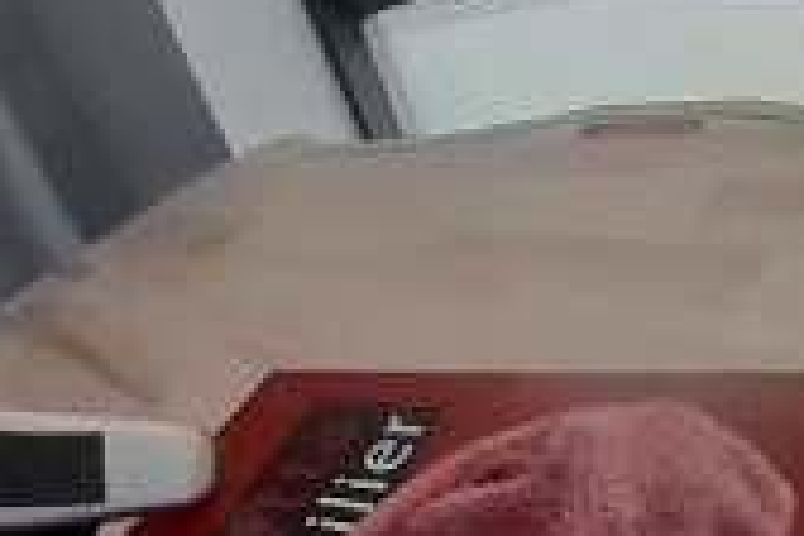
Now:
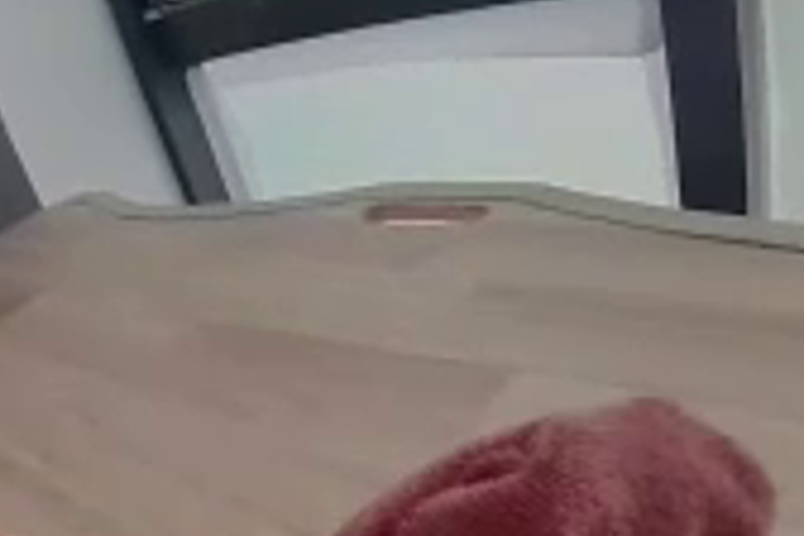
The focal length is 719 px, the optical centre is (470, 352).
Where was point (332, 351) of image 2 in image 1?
[582, 245]
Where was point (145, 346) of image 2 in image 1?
[388, 253]
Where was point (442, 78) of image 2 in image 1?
[623, 13]
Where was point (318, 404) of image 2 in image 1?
[581, 286]
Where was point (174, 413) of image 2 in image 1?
[436, 302]
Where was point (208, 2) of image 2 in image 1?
out of view
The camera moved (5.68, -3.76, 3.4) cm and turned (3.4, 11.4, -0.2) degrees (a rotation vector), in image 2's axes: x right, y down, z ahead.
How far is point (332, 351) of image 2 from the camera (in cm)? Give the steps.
Same point in image 1: (582, 245)
Lens distortion: small
Without the rotation = (582, 245) rotated by (-3.4, -11.4, 0.2) degrees = (438, 289)
Disparity in x = 438 - 332 = 106 px
Pixels from centre = 438 - 470 = -32 px
Depth = (focal length * move right - pixels from centre * move ahead) / disparity = (719 * 5.68 - (-32) * 3.4) / 106 = (4083.92 - (-108.8)) / 106 = 4192.72 / 106 = 39.6 cm
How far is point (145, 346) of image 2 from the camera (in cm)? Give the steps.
Same point in image 1: (388, 253)
Lens distortion: too large to triangulate
Depth: about 45.0 cm
